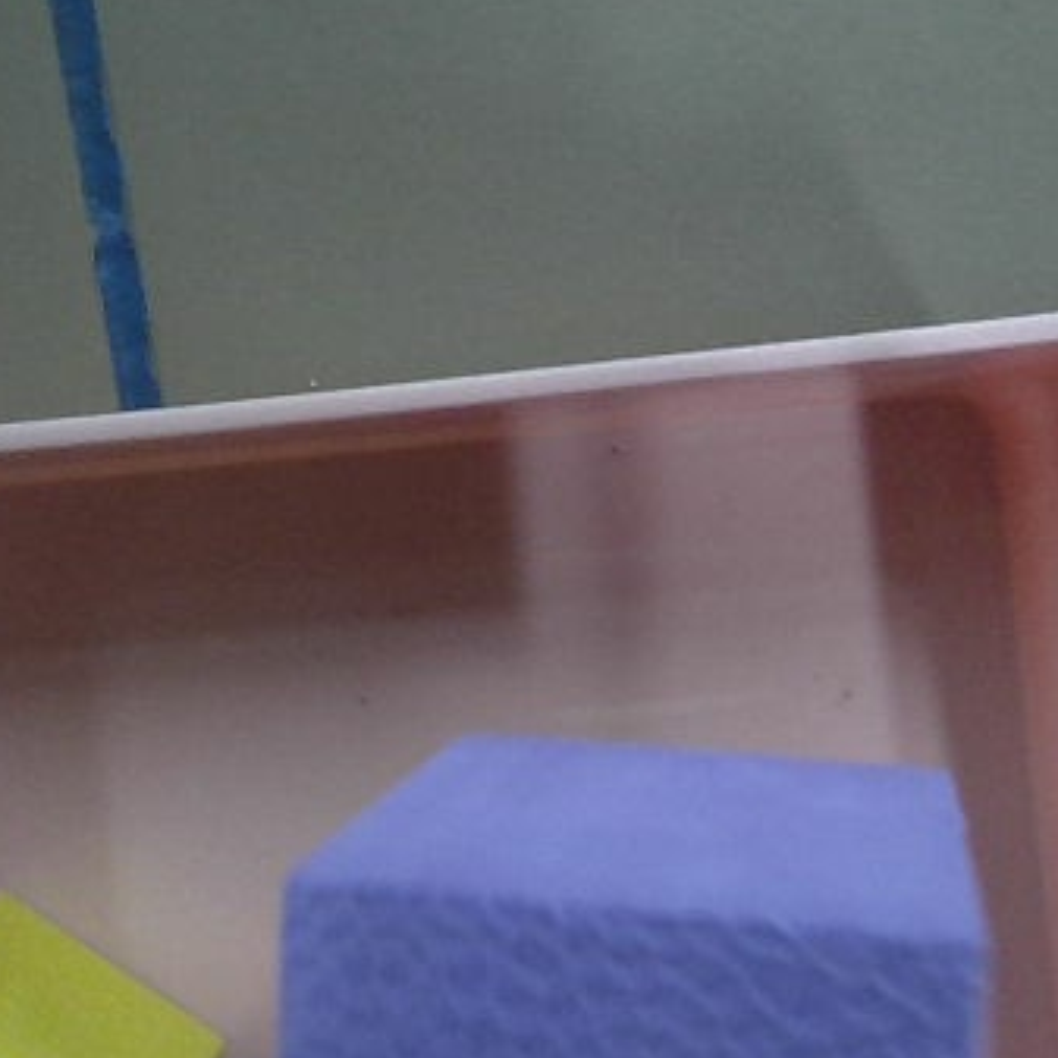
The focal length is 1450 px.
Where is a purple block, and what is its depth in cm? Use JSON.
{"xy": [563, 937], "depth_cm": 12.6}
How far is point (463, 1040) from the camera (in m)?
0.127
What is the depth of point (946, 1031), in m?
0.121
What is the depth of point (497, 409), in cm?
23.1
